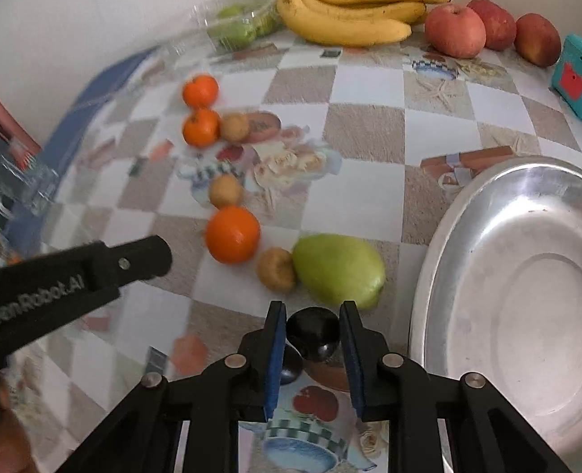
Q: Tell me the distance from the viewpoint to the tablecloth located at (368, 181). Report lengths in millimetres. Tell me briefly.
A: From the lens, the tablecloth located at (368, 181) is about 185 millimetres away.
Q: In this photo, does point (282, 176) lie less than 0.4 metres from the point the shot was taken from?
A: yes
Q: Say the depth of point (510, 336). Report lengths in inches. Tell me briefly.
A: Point (510, 336) lies at roughly 4.8 inches from the camera.
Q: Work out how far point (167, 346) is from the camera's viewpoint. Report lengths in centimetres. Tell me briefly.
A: Measured from the camera, point (167, 346) is 17.2 centimetres away.
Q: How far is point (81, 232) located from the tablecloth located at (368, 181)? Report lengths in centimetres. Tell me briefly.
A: Measured point to point, point (81, 232) and the tablecloth located at (368, 181) are 30.0 centimetres apart.
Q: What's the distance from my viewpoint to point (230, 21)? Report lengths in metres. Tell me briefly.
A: In this image, the depth of point (230, 21) is roughly 0.260 metres.
